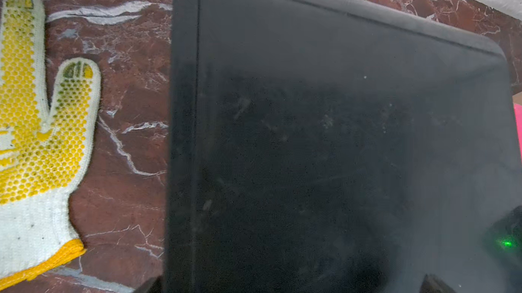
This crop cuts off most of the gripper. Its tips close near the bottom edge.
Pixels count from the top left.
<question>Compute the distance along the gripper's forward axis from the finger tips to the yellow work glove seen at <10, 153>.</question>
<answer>~4.4 inches</answer>
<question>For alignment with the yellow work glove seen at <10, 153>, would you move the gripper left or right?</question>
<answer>left</answer>
